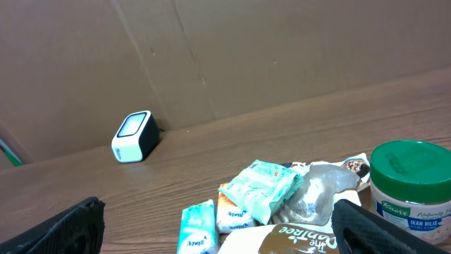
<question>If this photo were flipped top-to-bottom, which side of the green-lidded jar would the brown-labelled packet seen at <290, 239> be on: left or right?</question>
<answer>left</answer>
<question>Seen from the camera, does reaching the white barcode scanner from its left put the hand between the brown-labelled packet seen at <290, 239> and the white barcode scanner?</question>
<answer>no</answer>
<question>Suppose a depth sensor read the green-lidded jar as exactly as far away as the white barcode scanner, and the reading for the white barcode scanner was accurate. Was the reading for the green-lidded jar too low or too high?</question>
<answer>too high</answer>
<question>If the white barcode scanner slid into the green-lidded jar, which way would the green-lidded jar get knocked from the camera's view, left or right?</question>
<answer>right</answer>
